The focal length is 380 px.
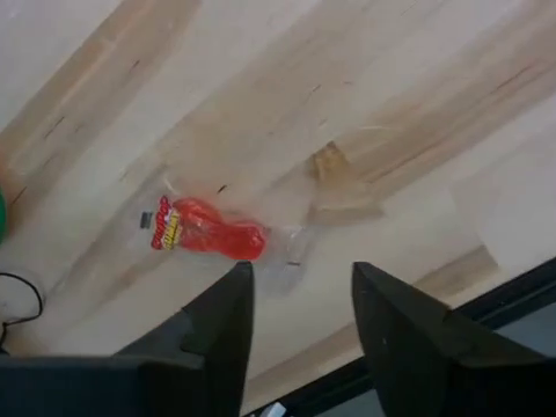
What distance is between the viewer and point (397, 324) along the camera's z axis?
7.6 centimetres

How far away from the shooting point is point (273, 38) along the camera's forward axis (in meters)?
0.139

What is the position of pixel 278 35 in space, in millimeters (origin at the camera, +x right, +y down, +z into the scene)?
(0, -64, 139)

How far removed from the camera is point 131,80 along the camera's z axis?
0.489ft

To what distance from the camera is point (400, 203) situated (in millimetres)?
158

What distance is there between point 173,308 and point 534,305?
0.170 meters

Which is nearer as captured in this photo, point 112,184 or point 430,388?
point 430,388

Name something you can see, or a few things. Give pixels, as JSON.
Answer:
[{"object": "clear-wrapped red sweet", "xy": [206, 227]}]

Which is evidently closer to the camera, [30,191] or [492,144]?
[492,144]

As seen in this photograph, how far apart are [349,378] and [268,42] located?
0.165 meters

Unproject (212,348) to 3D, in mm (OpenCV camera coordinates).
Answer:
(-11, 23, 61)

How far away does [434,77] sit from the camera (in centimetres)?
13.9

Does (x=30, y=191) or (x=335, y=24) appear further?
(x=30, y=191)

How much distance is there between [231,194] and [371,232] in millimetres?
63

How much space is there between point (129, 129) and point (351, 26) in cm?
9.7

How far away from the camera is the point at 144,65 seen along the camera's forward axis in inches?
5.76

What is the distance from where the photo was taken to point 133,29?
0.466ft

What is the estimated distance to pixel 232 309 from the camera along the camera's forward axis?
75mm
